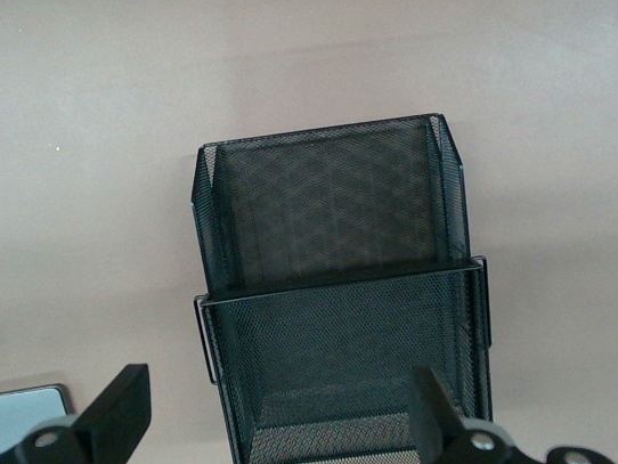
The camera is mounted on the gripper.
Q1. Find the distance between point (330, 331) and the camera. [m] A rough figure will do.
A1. 0.54 metres

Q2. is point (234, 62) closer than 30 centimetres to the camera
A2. no

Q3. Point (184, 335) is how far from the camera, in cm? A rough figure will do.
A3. 56 centimetres

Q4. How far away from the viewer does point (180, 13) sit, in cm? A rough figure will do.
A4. 48 centimetres

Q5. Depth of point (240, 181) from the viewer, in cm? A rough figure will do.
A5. 51 centimetres

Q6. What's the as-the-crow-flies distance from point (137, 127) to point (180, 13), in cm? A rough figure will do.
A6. 14 centimetres

